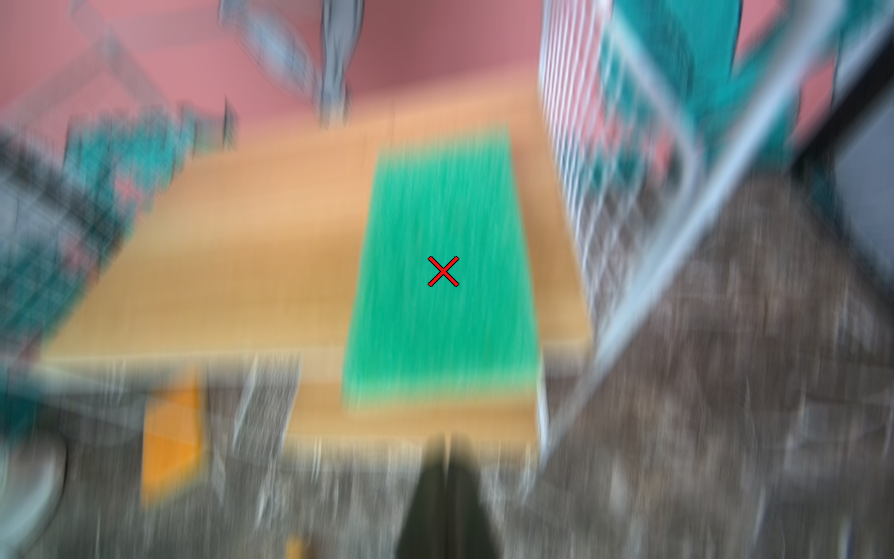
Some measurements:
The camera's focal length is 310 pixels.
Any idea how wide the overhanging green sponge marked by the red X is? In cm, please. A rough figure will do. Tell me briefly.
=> Around 7 cm across.
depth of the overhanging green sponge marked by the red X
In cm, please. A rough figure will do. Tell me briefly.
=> 12 cm from the camera.
